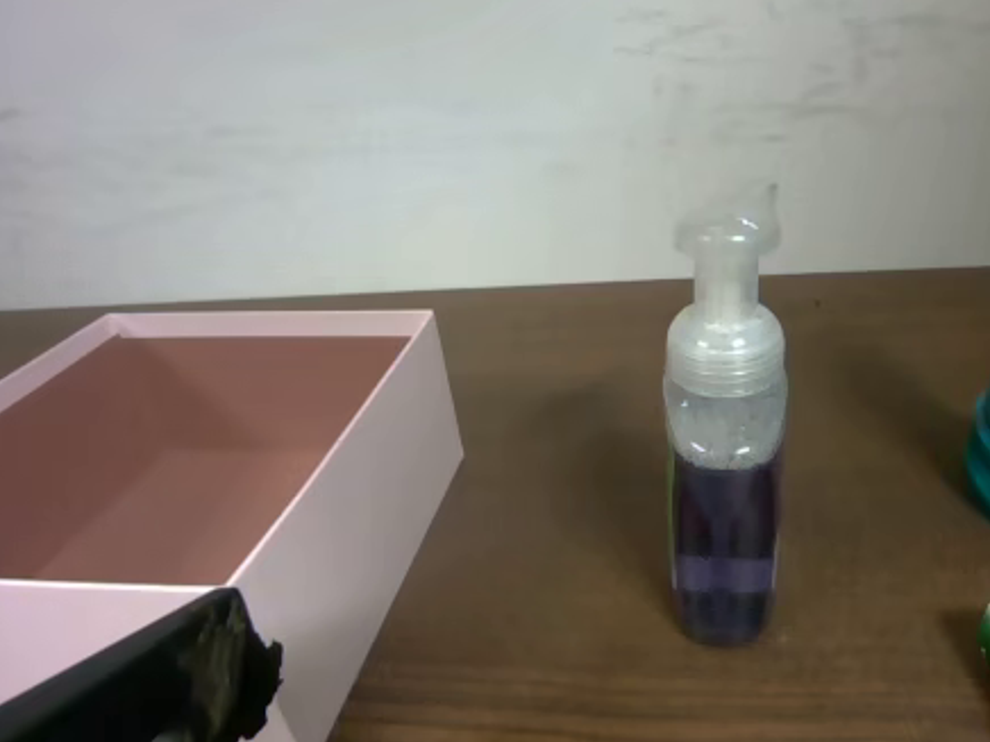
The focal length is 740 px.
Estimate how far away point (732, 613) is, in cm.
28.5
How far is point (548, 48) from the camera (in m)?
0.543
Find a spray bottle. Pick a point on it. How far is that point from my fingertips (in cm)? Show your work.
Where the fingertips would meet: pixel (605, 629), depth ≈ 9.5 cm
Spray bottle: pixel (727, 391), depth ≈ 23.7 cm
Ahead = object depth − fingertip depth = 23.7 − 9.5 = 14.2 cm
Right of the fingertips ≈ 3.9 cm
Down from the fingertips ≈ -2.4 cm
Total distance = √(ahead² + right² + down²) = √(14.2² + 3.9² + (-2.4)²) = 14.9 cm
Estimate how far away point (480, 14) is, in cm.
53.4
